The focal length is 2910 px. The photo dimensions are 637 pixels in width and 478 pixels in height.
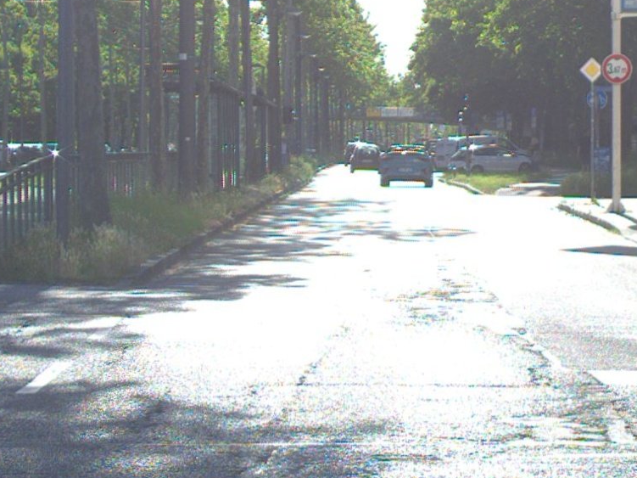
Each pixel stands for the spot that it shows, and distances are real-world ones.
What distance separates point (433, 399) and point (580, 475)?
3905 mm

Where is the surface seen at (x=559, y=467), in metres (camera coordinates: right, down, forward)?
(1.08, 1.01, 12.99)

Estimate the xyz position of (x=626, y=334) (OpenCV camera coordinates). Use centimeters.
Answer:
(242, 74, 2283)

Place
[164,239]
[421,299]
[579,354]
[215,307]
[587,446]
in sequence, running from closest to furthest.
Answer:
[587,446], [579,354], [215,307], [421,299], [164,239]

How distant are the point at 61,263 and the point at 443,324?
8498mm

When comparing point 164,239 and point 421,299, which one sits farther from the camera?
point 164,239

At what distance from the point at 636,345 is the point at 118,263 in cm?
1066

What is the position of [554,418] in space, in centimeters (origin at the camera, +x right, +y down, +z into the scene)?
(124, 94, 1531)

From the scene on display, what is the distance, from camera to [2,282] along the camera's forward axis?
93.5 ft

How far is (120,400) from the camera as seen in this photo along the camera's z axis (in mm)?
16071

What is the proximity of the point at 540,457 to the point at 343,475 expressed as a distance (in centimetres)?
120

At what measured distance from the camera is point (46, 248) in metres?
31.6

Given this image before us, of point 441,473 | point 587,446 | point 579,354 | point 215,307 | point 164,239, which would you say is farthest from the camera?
point 164,239

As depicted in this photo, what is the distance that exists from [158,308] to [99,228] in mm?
10352

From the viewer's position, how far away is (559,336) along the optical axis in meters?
22.4

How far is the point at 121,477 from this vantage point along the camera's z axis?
12454 millimetres

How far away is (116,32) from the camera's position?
35927 millimetres

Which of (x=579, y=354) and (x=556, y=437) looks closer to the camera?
(x=556, y=437)

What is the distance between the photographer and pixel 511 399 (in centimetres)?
1634

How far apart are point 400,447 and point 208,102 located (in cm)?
4097

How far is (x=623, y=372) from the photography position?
18.7 metres

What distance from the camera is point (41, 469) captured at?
12774mm
